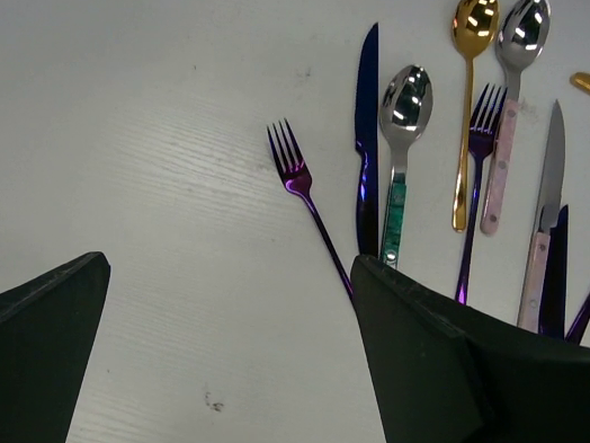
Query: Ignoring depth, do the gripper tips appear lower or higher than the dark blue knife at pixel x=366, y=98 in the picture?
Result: lower
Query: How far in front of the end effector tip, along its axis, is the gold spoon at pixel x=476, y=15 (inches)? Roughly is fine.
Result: ~11 in
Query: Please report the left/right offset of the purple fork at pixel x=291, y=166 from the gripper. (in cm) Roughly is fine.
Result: right: 4 cm
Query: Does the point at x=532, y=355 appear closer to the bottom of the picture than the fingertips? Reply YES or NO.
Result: YES
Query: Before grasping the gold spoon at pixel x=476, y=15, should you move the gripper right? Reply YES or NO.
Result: YES
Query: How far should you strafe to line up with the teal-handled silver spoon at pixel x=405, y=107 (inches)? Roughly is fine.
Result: right: 5 in
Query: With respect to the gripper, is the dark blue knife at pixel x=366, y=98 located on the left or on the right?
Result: right
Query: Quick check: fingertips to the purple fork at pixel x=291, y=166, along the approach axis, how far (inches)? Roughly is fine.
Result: ~7 in
